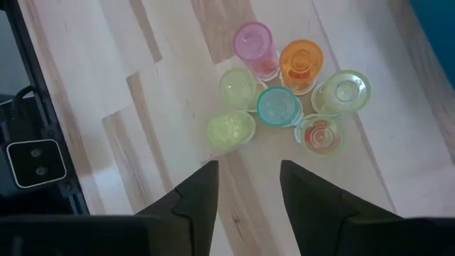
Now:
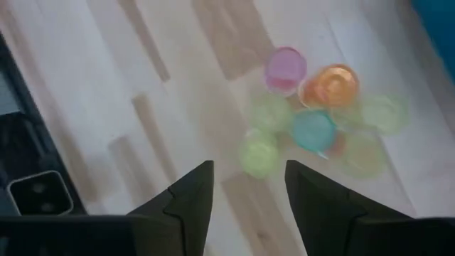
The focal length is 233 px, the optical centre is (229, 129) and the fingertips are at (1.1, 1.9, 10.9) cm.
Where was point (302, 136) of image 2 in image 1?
[265, 111]
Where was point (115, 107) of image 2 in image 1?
[111, 84]
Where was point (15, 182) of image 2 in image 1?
[15, 144]
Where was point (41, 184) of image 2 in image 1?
[39, 150]
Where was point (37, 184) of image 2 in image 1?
[35, 149]
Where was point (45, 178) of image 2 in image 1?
[44, 145]
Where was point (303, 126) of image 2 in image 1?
[267, 102]
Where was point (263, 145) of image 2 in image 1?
[233, 119]
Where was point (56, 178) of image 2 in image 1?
[53, 146]
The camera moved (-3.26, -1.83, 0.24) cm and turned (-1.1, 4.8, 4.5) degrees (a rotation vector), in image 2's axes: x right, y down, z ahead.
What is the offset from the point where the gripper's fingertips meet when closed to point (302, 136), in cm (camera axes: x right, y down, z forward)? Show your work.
In image 1: (265, 111)
Lens distortion: small
Without the rotation = (265, 111) rotated by (1.1, -4.8, -4.5) degrees = (244, 105)
Parallax in x = 244 - 302 = -58 px
Pixels from centre = 244 - 229 = 15 px
Depth = (focal length * move right - pixels from centre * move ahead) / parallax = (233 * (-3.26) - 15 * 0.24) / (-58) = (-759.58 - 3.6) / (-58) = -763.18 / (-58) = 13.2 cm
Right of the camera = (x - centre x) * depth / focal length = (302 - 229) * 13.2 / 233 = 4.1 cm
Down from the camera = (y - centre y) * depth / focal length = (136 - 129) * 13.2 / 233 = 0.4 cm
Offset = (right, down, depth) - fingertips = (4.1, 0.4, 13.2) - (1.1, 1.9, 10.9) = (3.0, -1.5, 2.3) cm
Between the fingers? no
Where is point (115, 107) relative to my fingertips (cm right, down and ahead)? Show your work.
In image 1: (111, 84)
Lens distortion: small
Without the rotation = (111, 84) rotated by (1.1, -4.8, -4.5) degrees = (81, 88)
Parallax in x = 81 - 115 = -34 px
Pixels from centre = 81 - 229 = -148 px
Depth = (focal length * move right - pixels from centre * move ahead) / parallax = (233 * (-3.26) - (-148) * 0.24) / (-34) = (-759.58 - (-35.52)) / (-34) = -724.06 / (-34) = 21.3 cm
Right of the camera = (x - centre x) * depth / focal length = (115 - 229) * 21.3 / 233 = -10.4 cm
Down from the camera = (y - centre y) * depth / focal length = (107 - 129) * 21.3 / 233 = -2.0 cm
Offset = (right, down, depth) - fingertips = (-10.4, -2.0, 21.3) - (1.1, 1.9, 10.9) = (-11.5, -3.9, 10.4) cm
Between the fingers? no
